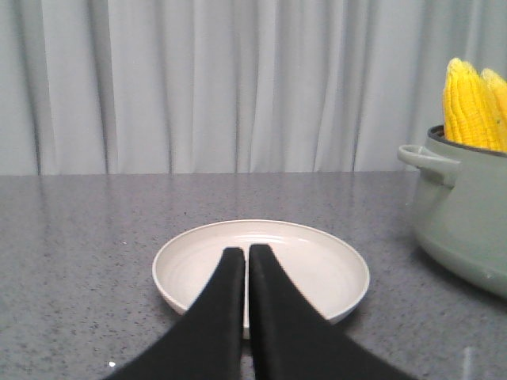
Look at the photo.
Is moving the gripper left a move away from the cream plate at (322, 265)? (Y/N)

Y

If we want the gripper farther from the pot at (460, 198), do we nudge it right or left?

left

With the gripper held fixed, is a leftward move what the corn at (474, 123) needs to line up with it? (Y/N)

Y

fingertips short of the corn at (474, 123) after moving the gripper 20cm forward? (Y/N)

Y

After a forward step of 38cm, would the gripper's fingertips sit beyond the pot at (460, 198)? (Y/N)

Y

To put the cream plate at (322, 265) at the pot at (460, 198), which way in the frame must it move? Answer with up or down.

up

